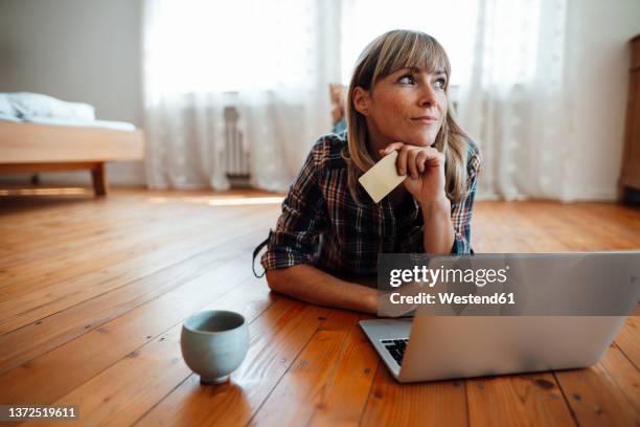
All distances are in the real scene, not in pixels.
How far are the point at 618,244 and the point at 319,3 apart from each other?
2358 millimetres

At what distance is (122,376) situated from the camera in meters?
0.68

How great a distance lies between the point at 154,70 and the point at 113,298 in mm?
2820

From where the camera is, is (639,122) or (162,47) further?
(162,47)

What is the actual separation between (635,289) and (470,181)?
474 mm

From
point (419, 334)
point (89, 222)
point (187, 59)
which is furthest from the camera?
point (187, 59)

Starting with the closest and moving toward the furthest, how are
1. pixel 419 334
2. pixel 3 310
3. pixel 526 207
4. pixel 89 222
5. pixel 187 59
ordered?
pixel 419 334
pixel 3 310
pixel 89 222
pixel 526 207
pixel 187 59

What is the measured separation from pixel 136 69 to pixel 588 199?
3380mm

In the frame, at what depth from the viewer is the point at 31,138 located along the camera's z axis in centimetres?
227

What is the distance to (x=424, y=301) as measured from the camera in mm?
646

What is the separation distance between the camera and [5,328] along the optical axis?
2.84ft

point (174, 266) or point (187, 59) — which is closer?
point (174, 266)

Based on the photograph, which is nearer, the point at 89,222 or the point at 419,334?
the point at 419,334

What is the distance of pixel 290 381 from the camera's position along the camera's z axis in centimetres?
67

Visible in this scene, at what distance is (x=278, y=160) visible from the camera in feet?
11.0

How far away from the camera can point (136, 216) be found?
2250 millimetres

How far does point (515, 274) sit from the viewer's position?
573 mm

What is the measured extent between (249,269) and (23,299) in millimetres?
536

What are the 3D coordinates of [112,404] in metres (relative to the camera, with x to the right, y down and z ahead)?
(-0.27, 0.25, 0.61)

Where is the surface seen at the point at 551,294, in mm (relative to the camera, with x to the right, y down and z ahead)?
(286, 100, 574)

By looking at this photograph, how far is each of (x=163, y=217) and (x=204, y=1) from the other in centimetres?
190

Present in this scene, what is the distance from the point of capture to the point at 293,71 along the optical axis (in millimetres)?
3223

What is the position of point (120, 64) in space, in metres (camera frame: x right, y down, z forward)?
(-1.58, -1.18, 3.68)
